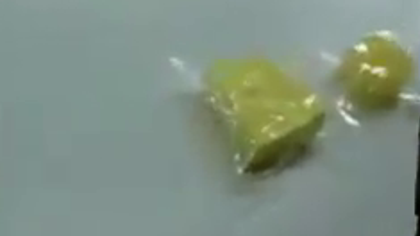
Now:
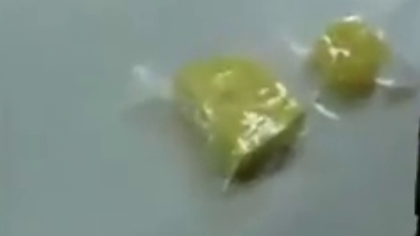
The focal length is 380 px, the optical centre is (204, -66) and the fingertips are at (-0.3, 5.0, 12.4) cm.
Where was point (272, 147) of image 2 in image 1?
[288, 143]
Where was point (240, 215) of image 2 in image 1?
[252, 208]
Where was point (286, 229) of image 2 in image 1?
[293, 227]
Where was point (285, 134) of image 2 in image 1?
[302, 132]
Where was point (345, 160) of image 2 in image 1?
[361, 162]
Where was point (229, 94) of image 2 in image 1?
[253, 90]
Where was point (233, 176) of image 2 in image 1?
[248, 168]
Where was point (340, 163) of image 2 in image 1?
[356, 165]
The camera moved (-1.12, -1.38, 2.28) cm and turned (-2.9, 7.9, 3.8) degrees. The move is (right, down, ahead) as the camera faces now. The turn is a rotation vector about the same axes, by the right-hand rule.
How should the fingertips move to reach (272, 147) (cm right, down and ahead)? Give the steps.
Same point in image 1: (288, 143)
Lens distortion: significant, but it mostly cancels in the depth
With the camera's turn undone = (288, 143) rotated by (2.9, -7.9, -3.8) degrees = (245, 110)
Parallax in y = 110 - 147 = -37 px
Pixels from centre = 110 - (-66) = 176 px
Depth = (focal length * move down - pixels from centre * move ahead) / parallax = (380 * (-1.38) - 176 * 2.28) / (-37) = (-524.4 - 401.28) / (-37) = -925.68 / (-37) = 25.0 cm
Right of the camera ≈ 5.1 cm
Down from the camera ≈ 16.0 cm
From the fingertips = (right, down, depth) - fingertips = (5.1, 16.0, 25.0) - (-0.3, 5.0, 12.4) = (5.4, 11.0, 12.6) cm
Between the fingers? no
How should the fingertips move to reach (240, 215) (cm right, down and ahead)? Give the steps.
Same point in image 1: (252, 208)
Lens distortion: too large to triangulate
Depth ≈ 20.8 cm
Right of the camera ≈ 2.4 cm
Down from the camera ≈ 19.4 cm
From the fingertips = (right, down, depth) - fingertips = (2.4, 19.4, 20.8) - (-0.3, 5.0, 12.4) = (2.7, 14.4, 8.4) cm
Between the fingers? no
